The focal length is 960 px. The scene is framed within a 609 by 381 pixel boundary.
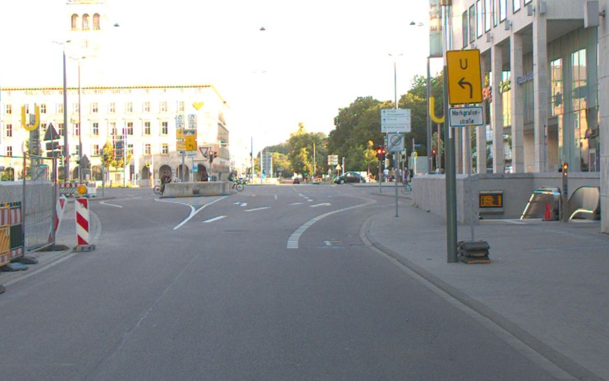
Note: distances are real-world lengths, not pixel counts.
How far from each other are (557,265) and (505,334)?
20.0 feet

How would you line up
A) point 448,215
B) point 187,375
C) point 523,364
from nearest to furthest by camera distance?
point 187,375
point 523,364
point 448,215

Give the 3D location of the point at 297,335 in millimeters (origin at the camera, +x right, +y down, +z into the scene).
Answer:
(-60, 1310, 9091)

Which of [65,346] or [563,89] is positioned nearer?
[65,346]

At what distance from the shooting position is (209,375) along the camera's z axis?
7.21 meters

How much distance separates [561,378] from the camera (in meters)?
7.16

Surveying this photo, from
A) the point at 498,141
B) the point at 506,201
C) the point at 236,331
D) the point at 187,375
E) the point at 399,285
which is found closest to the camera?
the point at 187,375

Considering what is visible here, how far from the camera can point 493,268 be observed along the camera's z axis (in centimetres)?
1505

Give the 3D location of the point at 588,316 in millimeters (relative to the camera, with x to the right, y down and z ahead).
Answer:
(2930, 1239, 9963)

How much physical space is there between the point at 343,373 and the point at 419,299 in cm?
463

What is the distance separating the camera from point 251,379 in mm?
7030

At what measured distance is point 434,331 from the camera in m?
9.45

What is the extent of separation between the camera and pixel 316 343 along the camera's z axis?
343 inches

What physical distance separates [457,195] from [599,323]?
66.2 feet

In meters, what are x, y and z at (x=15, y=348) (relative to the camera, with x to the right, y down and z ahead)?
(-2.57, 1.33, 8.48)

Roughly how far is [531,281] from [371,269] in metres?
3.20

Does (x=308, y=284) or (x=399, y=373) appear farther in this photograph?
(x=308, y=284)

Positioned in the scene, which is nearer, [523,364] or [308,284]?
[523,364]

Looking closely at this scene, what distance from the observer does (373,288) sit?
12872 millimetres

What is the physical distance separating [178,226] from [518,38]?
33815mm

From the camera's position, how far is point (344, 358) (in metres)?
8.01

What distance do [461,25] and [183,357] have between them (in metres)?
67.0

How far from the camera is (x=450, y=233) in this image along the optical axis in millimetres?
23752
